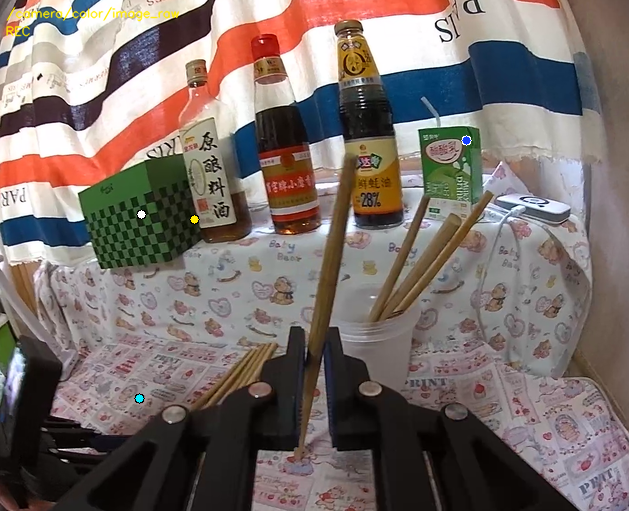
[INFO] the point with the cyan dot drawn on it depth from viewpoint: 27.4 centimeters.
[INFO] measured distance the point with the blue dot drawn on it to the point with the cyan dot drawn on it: 48.8 centimeters.
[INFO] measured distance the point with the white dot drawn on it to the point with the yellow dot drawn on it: 8.3 centimeters.
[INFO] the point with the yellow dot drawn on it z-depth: 37.1 centimeters.
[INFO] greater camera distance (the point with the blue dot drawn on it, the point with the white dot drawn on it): The point with the white dot drawn on it.
